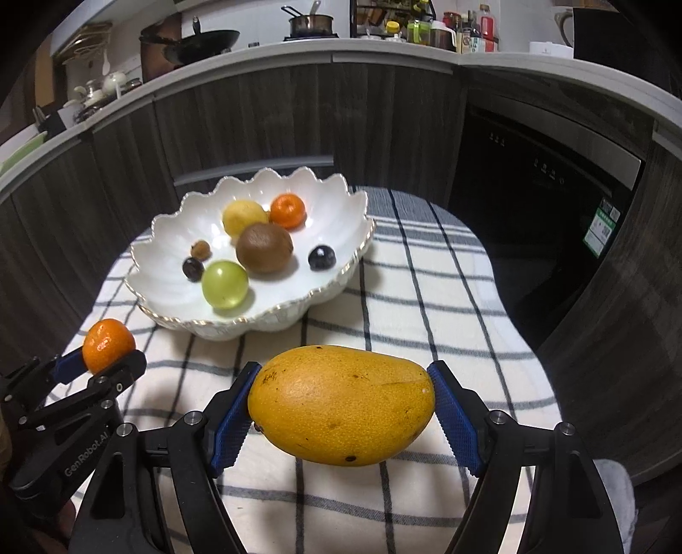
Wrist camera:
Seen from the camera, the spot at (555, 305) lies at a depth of 0.380 meters.
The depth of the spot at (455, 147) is 0.706 meters.
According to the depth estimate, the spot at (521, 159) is 0.418 meters from the camera.
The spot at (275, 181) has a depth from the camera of 0.360 meters.
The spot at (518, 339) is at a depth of 0.232 meters.
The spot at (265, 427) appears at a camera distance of 0.083 meters.
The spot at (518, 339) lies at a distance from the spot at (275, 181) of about 0.381 meters.
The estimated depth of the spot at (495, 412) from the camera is 0.072 meters.
